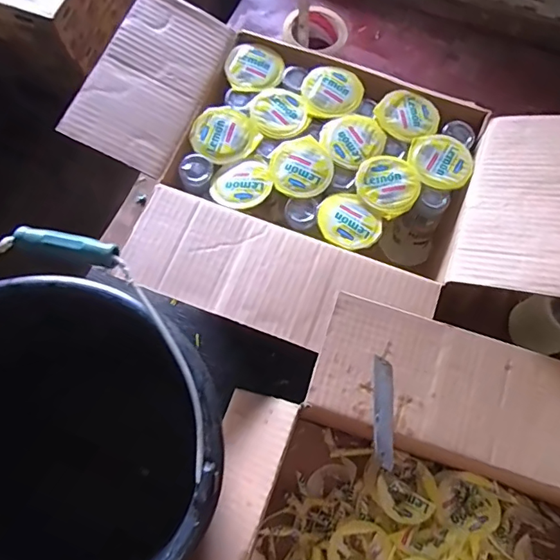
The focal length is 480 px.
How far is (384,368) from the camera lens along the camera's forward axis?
469mm

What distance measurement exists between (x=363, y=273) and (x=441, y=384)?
136 millimetres

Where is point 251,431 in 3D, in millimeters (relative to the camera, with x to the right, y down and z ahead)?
(-29, 154, 488)

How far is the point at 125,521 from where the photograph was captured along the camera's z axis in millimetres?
577

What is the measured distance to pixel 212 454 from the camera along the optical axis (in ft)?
1.165

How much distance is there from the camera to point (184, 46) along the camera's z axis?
0.596 m

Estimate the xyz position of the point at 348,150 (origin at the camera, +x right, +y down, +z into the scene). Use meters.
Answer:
(0.081, -0.153, 0.569)

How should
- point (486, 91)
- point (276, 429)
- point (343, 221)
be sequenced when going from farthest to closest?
point (486, 91), point (343, 221), point (276, 429)

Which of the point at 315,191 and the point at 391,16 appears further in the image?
the point at 391,16

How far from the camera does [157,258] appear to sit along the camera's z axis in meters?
0.510

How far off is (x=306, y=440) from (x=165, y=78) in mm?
461

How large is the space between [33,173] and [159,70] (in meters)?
1.172

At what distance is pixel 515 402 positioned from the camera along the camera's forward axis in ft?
1.501

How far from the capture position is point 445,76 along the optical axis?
772 millimetres

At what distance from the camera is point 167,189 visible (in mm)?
538

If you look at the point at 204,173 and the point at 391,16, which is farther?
the point at 391,16

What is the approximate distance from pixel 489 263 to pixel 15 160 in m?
1.562

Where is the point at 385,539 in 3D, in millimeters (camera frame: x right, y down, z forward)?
(106, 261, 480)

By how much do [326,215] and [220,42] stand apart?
26.9cm

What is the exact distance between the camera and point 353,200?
0.553 metres

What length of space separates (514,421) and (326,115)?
0.398 metres

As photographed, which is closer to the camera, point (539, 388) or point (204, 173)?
point (539, 388)

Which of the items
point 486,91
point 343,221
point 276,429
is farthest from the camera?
point 486,91
